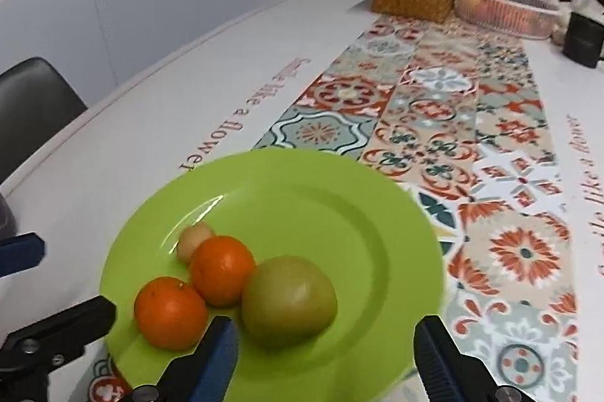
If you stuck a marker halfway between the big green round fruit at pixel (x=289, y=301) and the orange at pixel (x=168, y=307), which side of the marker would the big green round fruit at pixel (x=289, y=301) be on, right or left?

Right

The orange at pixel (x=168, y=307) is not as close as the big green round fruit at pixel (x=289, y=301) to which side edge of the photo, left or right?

Right

